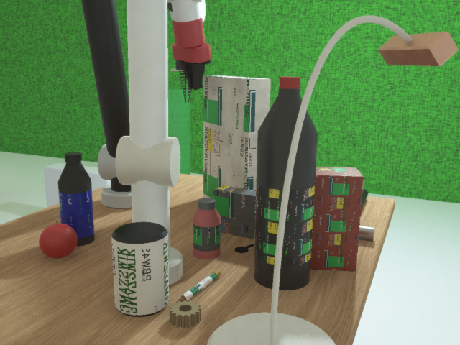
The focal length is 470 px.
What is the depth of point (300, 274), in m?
0.702
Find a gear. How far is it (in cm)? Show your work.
Position in the image: (185, 314)
Edge pixels: (169, 314), (200, 314)
Apparent size = 200 − 169 = 31 px
Physical size ≈ 4.0 cm
Depth = focal length × physical size ÷ apparent size = 470 × 4.0 ÷ 31 = 60.6 cm
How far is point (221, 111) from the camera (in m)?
1.047
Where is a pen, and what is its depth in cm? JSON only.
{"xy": [199, 286], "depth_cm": 68.9}
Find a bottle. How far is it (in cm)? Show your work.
Position in the image: (76, 198)
Edge pixels: (72, 152), (78, 246)
Apparent size = √((78 − 72)² + (246 − 152)²) = 94 px
Physical size ≈ 17.2 cm
Depth = focal length × physical size ÷ apparent size = 470 × 17.2 ÷ 94 = 86.0 cm
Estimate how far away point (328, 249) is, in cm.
76.2
